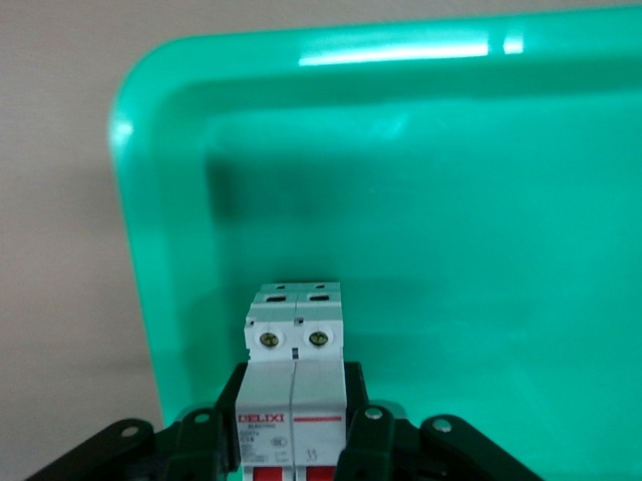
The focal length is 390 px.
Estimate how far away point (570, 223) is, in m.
0.17
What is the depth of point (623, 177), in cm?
16.3
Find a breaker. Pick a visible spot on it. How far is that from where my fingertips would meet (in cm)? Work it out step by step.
Where the fingertips would meet: at (297, 383), depth ≈ 16.4 cm
Breaker: at (291, 400), depth ≈ 12.2 cm
Ahead = object depth - fingertip depth = 12.2 - 16.4 = -4.2 cm
Right of the fingertips ≈ 0.1 cm
Down from the fingertips ≈ -1.0 cm
Total distance = sqrt(ahead^2 + right^2 + down^2) = sqrt((-4.2)^2 + 0.1^2 + (-1.0)^2) = 4.3 cm
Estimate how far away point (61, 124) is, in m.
0.17
